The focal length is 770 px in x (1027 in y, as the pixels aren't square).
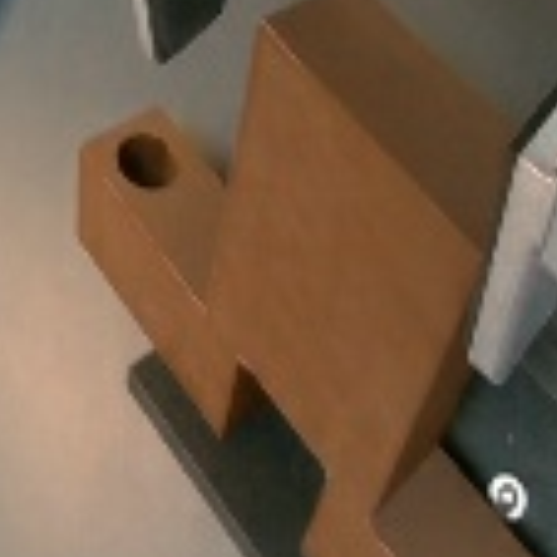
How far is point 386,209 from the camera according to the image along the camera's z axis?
148mm

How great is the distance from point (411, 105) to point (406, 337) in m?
0.035

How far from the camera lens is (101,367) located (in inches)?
11.05

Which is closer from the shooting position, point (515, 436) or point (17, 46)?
point (515, 436)

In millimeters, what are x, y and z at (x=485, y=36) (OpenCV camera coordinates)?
(63, -55, 234)

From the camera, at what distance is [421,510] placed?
19.1cm

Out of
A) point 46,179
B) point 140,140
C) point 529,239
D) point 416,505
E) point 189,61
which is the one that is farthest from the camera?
point 46,179

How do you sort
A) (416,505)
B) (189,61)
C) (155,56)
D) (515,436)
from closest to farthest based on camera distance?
1. (155,56)
2. (416,505)
3. (515,436)
4. (189,61)

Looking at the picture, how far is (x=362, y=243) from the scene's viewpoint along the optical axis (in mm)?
156

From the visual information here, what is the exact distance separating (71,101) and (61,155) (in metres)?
0.016

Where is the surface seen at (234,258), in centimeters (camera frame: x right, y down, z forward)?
(-1.1, -0.4, 19.1)

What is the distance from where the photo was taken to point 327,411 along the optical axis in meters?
0.183

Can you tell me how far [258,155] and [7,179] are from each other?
16.9cm

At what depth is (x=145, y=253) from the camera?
22.1 centimetres

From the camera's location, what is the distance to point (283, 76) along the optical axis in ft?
0.519

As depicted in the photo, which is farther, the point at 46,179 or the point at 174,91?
the point at 46,179

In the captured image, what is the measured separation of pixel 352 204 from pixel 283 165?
0.064 feet

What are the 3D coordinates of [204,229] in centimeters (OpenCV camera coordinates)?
(-2.1, -1.1, 22.5)

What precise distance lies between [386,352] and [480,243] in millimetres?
31

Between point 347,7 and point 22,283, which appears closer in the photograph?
point 347,7

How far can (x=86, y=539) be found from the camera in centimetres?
27.6

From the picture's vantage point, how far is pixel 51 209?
0.296 m

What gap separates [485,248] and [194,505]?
0.157 meters
